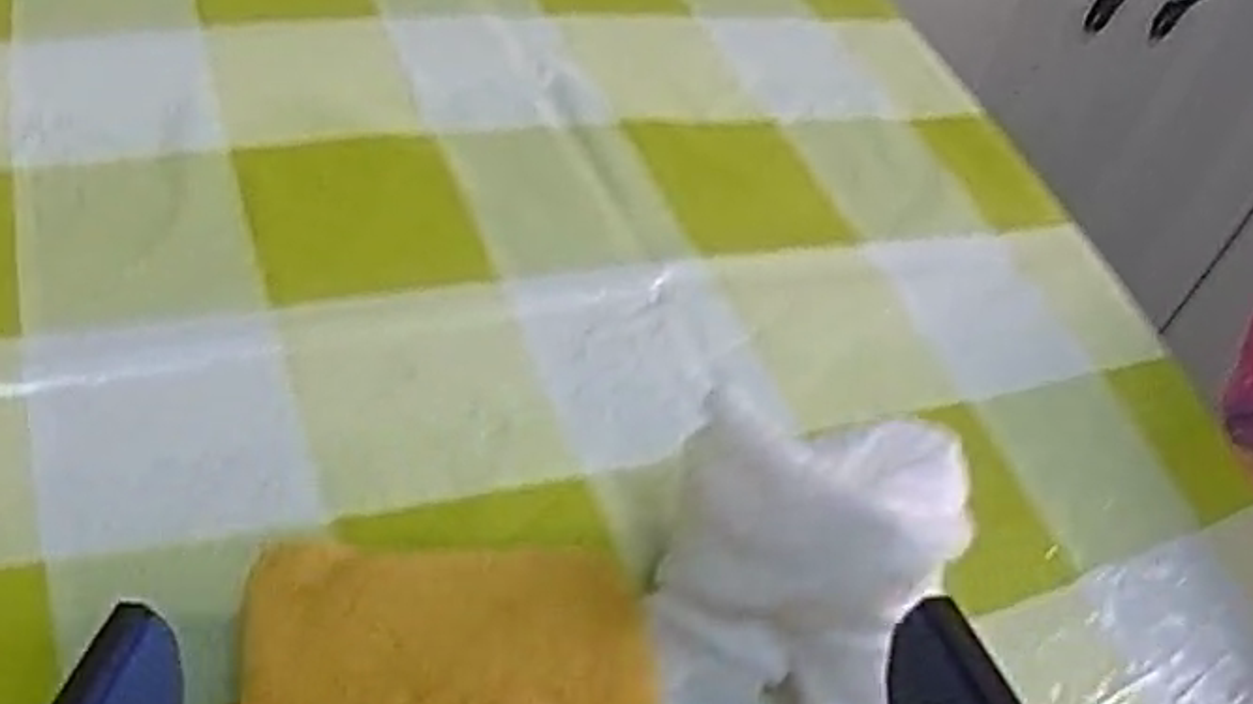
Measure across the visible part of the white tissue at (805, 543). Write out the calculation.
Actual size ~ 5.4 cm
Opposite edges: (743, 689), (855, 429)
Apparent size = sqrt((855 - 743)**2 + (689 - 429)**2) = 283 px
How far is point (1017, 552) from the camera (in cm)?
25.7
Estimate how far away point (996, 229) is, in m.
0.345
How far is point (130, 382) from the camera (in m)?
0.234
